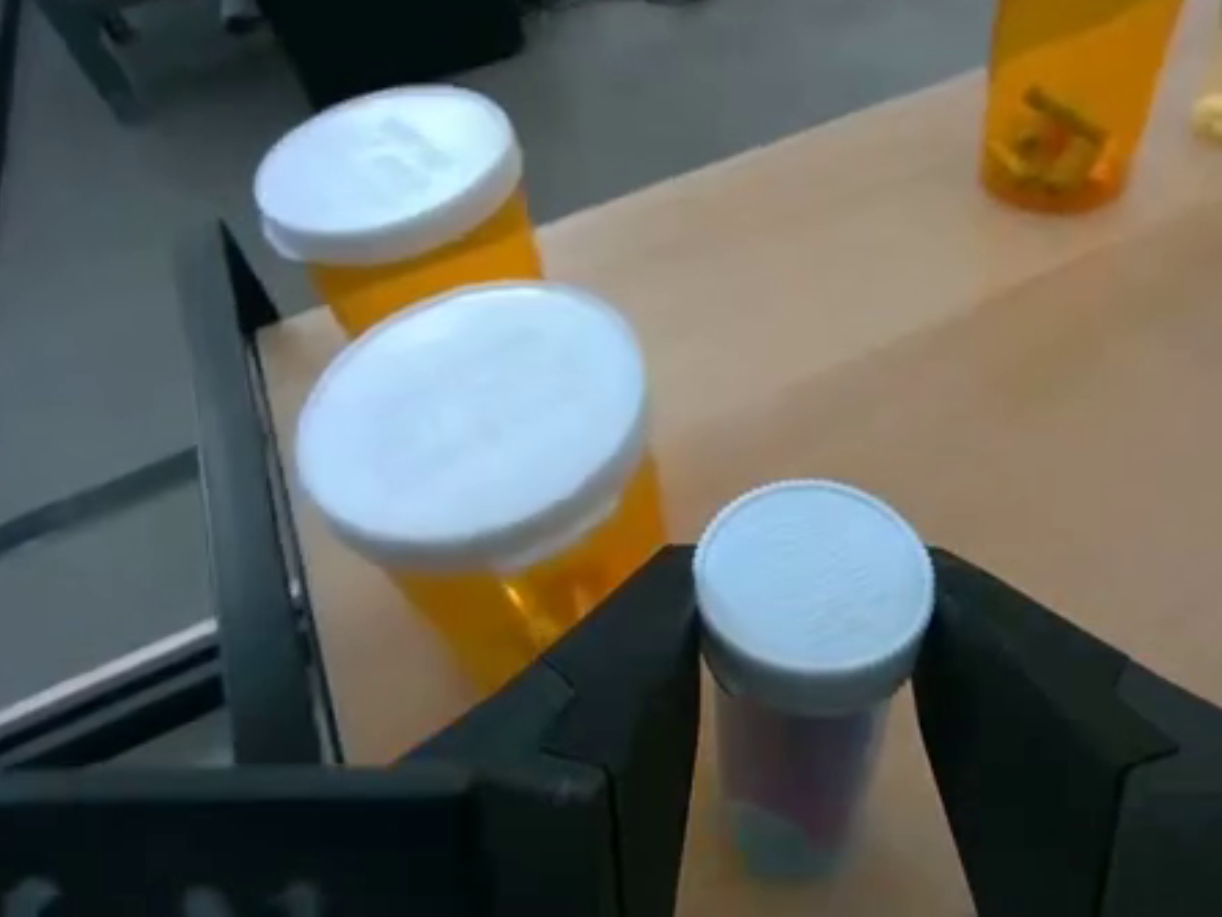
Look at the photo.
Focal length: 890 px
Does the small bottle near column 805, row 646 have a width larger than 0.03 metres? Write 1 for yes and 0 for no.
0
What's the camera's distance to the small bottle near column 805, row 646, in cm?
approx. 8.8 centimetres
